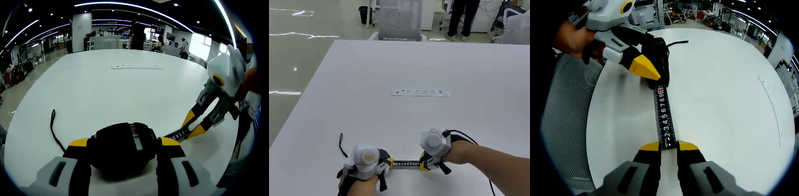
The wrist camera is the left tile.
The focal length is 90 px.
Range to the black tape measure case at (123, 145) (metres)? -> about 0.071 m
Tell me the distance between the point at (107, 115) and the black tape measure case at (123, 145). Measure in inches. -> about 5.2 in
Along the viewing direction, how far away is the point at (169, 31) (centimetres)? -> about 482.8 cm
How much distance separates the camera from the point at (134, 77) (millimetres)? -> about 350 mm
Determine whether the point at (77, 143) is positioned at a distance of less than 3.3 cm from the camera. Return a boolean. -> false
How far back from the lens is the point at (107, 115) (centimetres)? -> about 19.4 cm
